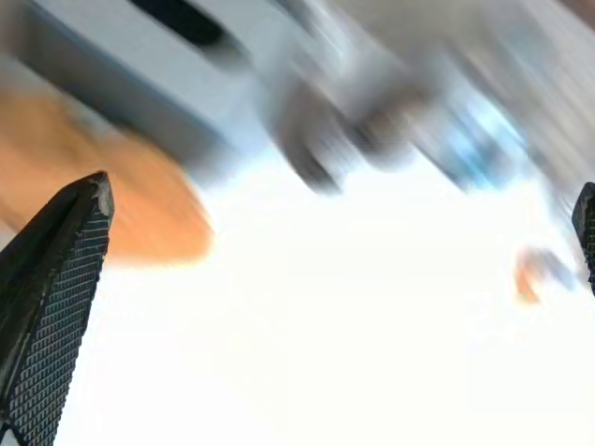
Tell me how far into the scene the spot at pixel (231, 437) sits, measured from the camera. Give it in m. Number only.
0.434
From where the camera stands, is the spot at pixel (532, 24) or the spot at pixel (62, 77) closer?
spot at pixel (62, 77)
How far does the spot at pixel (384, 414) lie from the point of view of this shot? Give it in m. Number only.
0.485
